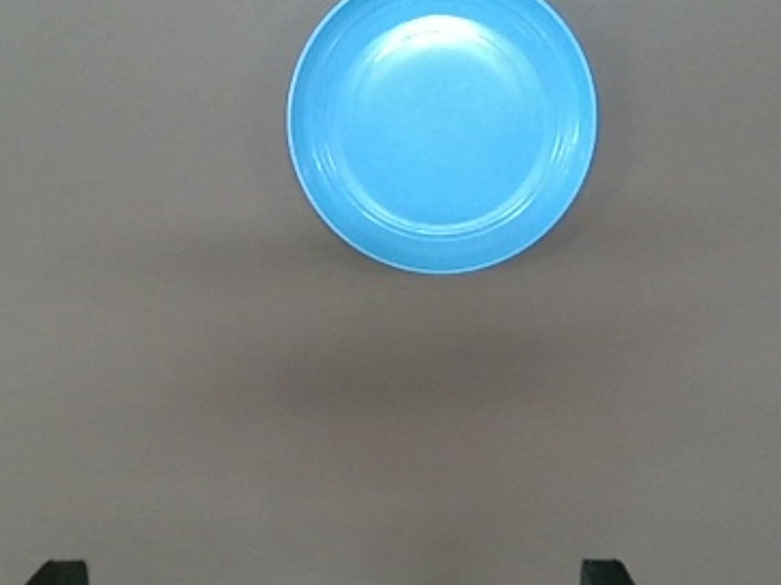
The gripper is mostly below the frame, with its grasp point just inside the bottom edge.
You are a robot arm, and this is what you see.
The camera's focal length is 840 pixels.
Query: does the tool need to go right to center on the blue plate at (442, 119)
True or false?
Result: true
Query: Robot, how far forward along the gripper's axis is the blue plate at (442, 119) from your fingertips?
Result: Roughly 39.8 cm.
